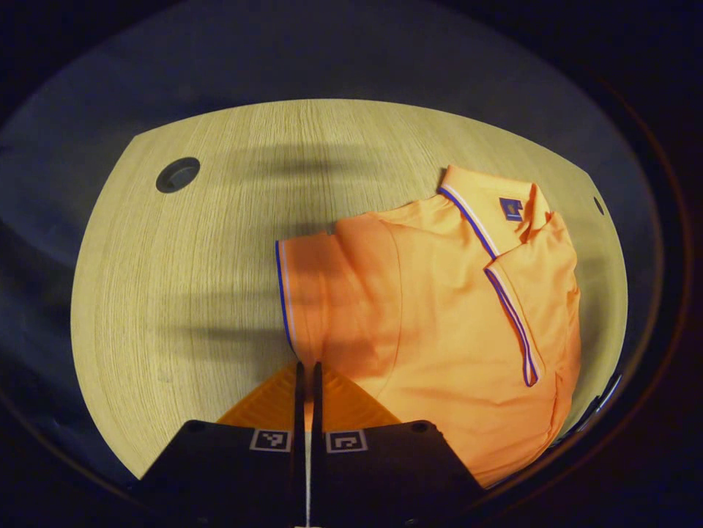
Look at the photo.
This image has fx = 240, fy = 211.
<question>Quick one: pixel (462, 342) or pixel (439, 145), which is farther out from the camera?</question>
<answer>Pixel (439, 145)</answer>
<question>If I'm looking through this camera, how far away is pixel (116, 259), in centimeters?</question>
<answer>16.2 cm</answer>
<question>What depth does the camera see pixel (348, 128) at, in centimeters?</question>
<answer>25.1 cm</answer>
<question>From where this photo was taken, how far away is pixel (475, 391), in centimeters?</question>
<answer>16.0 cm</answer>
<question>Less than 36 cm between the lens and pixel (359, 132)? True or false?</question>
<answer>True</answer>
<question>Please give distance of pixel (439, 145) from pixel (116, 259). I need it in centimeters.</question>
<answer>42.6 cm</answer>
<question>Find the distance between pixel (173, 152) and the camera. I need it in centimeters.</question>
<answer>21.9 cm</answer>
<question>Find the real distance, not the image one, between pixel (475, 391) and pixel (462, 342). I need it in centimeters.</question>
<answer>5.8 cm</answer>
